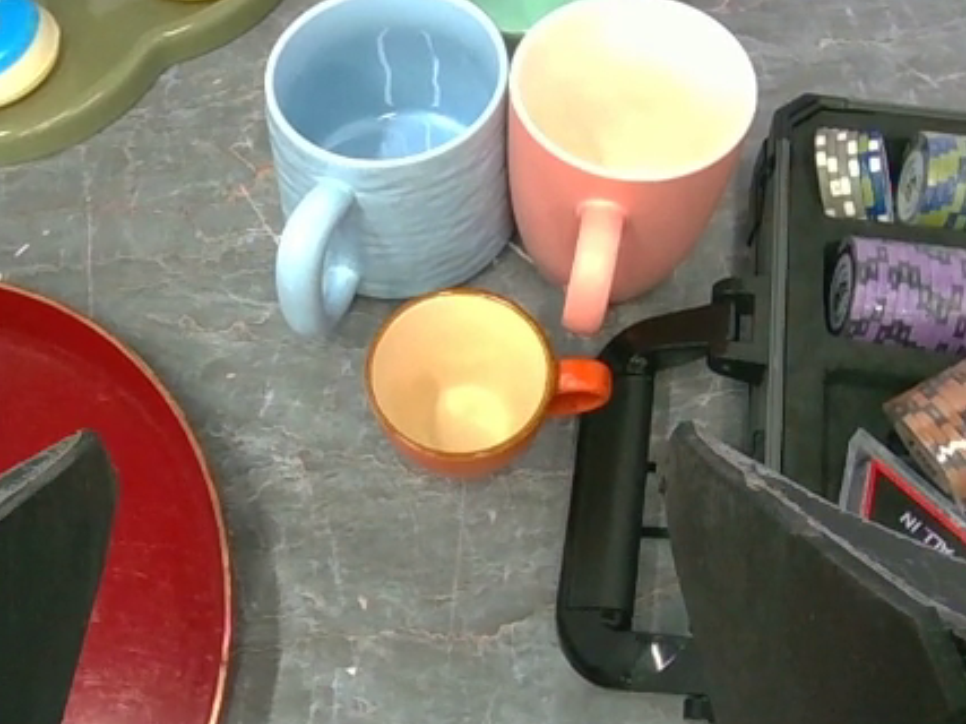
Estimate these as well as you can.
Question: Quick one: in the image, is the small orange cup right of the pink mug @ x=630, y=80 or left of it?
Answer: Left

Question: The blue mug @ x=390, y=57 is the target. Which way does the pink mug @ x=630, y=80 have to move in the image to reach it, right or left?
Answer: Left

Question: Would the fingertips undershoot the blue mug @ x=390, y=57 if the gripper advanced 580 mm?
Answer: No

